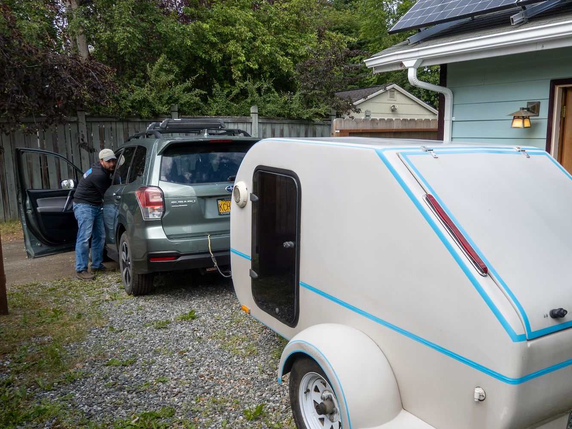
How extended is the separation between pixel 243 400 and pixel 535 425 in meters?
2.25

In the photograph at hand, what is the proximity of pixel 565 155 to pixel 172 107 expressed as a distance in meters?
10.1

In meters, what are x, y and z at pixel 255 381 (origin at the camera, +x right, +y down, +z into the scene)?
(-0.25, 1.40, 4.31)

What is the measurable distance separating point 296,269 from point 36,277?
5.44 metres

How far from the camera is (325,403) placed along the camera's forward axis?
3.11 meters

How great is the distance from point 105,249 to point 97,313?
7.46ft

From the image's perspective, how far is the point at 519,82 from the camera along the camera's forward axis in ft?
20.0

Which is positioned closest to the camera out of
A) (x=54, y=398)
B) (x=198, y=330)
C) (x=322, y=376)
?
(x=322, y=376)

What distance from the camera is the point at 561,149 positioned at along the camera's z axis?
5.85 m

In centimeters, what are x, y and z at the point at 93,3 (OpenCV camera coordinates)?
(-536, -591, 1508)

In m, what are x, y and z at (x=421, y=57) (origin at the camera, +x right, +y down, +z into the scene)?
(1.72, -2.00, 6.52)

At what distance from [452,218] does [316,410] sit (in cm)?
152

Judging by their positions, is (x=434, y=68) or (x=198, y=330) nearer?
(x=198, y=330)

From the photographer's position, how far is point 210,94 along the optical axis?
60.3 ft

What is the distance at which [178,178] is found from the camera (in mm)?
6153

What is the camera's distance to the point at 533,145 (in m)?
6.08

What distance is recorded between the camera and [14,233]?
35.4 ft

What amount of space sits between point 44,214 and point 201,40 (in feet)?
36.1

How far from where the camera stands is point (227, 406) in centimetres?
392

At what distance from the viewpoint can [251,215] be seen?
4417mm

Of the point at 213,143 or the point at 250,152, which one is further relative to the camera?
the point at 213,143

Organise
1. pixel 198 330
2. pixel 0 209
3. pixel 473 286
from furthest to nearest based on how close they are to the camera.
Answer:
1. pixel 0 209
2. pixel 198 330
3. pixel 473 286

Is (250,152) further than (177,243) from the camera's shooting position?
No
